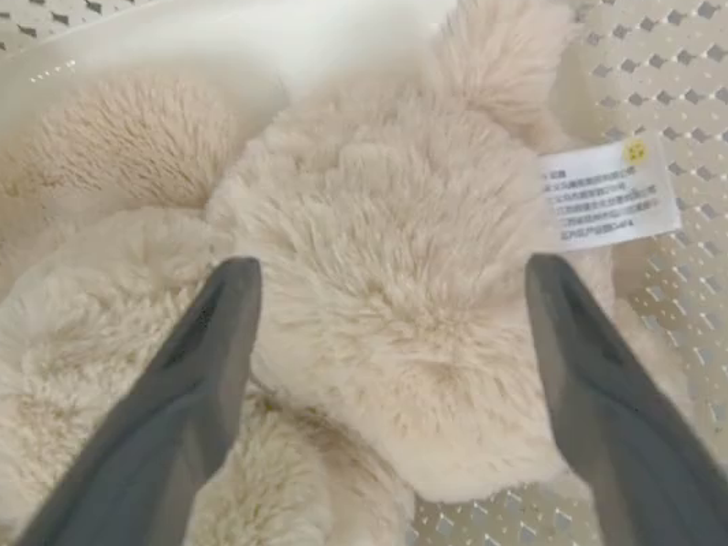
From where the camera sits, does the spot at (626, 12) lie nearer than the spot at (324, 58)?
yes
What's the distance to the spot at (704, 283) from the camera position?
approx. 22.8 centimetres
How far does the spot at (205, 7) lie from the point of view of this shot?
approx. 25.4 centimetres
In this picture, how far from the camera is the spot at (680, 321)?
approx. 24.1 centimetres
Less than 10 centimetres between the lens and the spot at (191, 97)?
no
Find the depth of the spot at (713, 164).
approx. 21.3 centimetres
